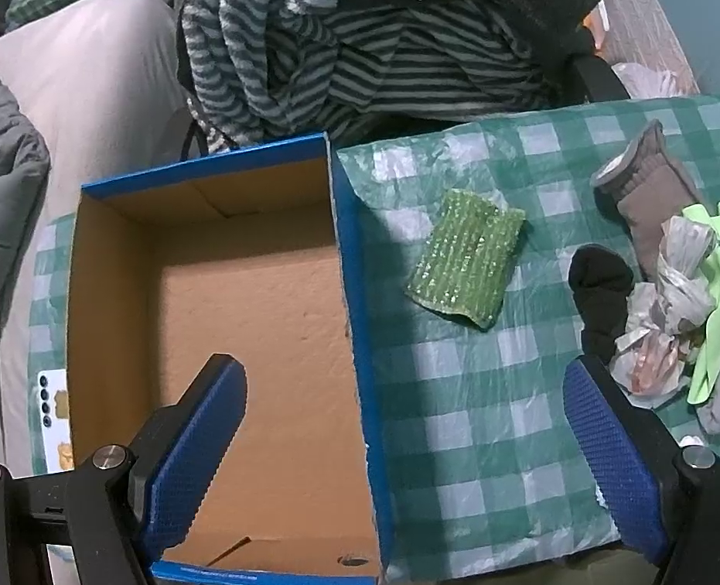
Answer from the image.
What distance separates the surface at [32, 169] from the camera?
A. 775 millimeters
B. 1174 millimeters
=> A
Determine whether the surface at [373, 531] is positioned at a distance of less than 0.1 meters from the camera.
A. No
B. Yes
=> A
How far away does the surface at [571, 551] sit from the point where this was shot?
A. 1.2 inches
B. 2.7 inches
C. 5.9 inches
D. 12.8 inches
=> D
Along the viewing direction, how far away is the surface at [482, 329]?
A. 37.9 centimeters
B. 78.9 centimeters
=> A
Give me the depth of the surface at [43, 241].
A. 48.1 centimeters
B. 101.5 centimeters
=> A
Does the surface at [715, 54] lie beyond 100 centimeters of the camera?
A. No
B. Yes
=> A
